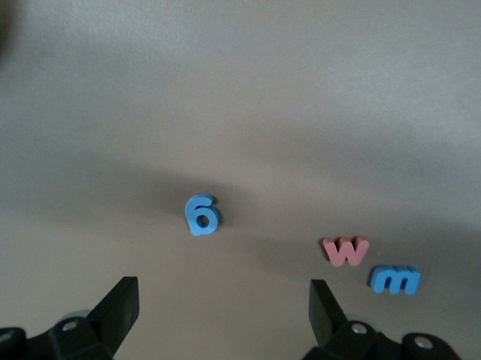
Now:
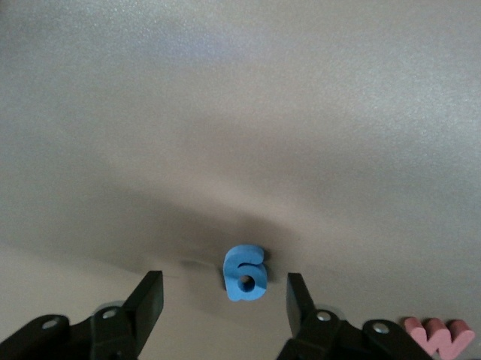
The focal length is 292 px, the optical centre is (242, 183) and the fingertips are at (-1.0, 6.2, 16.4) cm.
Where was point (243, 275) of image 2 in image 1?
[199, 215]
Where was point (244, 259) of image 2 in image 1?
[199, 203]
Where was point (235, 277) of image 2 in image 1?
[194, 217]
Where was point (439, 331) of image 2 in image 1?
[344, 243]
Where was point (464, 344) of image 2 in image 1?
[364, 251]
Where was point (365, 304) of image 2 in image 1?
[291, 230]
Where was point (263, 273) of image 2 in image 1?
[213, 211]
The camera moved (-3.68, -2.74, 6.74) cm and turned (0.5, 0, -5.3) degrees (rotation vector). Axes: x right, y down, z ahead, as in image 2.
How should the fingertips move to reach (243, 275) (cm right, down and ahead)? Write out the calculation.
Same point in image 1: (199, 215)
Lens distortion: small
With the camera's turn undone = (199, 215) rotated by (-0.5, 0, 5.3) degrees = (196, 213)
Shift in y = 213 − 275 = -62 px
Pixels from centre = 213 − 183 = 30 px
Depth = (focal length × move down − pixels from centre × move ahead) / shift = (292 × (-2.74) − 30 × 6.74) / (-62) = (-800.08 − 202.2) / (-62) = -1002.28 / (-62) = 16.2 cm
Right of the camera = (x − centre x) × depth / focal length = (243 − 242) × 16.2 / 292 = 0.1 cm
Down from the camera = (y − centre y) × depth / focal length = (275 − 183) × 16.2 / 292 = 5.1 cm
From the fingertips = (right, down, depth) − fingertips = (0.1, 5.1, 16.2) − (-1.0, 6.2, 16.4) = (1.1, -1.1, -0.2) cm
Between the fingers? maybe
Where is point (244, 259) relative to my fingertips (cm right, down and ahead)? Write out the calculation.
Same point in image 1: (199, 203)
Lens distortion: small
With the camera's turn undone = (199, 203) rotated by (-0.5, 0, 5.3) degrees = (197, 201)
Shift in y = 201 − 259 = -58 px
Pixels from centre = 201 − 183 = 18 px
Depth = (focal length × move down − pixels from centre × move ahead) / shift = (292 × (-2.74) − 18 × 6.74) / (-58) = (-800.08 − 121.32) / (-58) = -921.4 / (-58) = 15.9 cm
Right of the camera = (x − centre x) × depth / focal length = (244 − 242) × 15.9 / 292 = 0.1 cm
Down from the camera = (y − centre y) × depth / focal length = (259 − 183) × 15.9 / 292 = 4.1 cm
From the fingertips = (right, down, depth) − fingertips = (0.1, 4.1, 15.9) − (-1.0, 6.2, 16.4) = (1.1, -2.1, -0.5) cm
Between the fingers? no
